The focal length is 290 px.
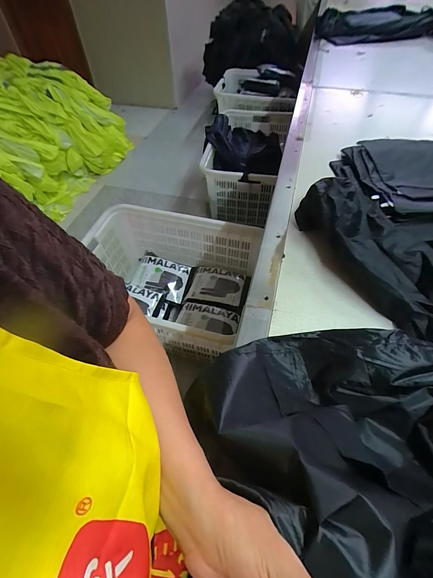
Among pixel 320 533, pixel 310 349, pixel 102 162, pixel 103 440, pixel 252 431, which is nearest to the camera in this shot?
pixel 103 440

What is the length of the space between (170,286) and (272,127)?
1448 millimetres

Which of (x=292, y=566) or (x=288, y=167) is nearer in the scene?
(x=292, y=566)

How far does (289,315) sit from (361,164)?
52.4cm

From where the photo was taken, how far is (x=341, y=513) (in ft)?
0.704

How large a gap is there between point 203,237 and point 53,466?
1.252 meters

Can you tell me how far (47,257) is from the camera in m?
0.192

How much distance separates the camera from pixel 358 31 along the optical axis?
1799mm

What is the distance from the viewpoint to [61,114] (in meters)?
1.852

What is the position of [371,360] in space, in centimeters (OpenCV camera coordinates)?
(21.9, 10.1, 40.5)

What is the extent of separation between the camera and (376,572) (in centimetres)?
18.7

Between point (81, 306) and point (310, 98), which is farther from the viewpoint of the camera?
point (310, 98)

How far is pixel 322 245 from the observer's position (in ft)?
1.939

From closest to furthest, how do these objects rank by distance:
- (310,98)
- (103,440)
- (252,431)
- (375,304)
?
(103,440), (252,431), (375,304), (310,98)

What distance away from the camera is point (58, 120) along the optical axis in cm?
186.3

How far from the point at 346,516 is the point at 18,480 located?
22.0 centimetres

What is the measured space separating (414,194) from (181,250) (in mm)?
1010

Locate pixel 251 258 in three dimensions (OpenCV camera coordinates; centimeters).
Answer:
(16.7, -14.7, 136.9)

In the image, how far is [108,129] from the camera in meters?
2.000

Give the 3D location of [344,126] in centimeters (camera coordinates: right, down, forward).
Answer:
(44.9, -57.1, 100.6)

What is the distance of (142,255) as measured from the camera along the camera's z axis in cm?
151.4

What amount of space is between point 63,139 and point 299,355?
6.547 feet

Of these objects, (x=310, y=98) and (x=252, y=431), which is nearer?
(x=252, y=431)
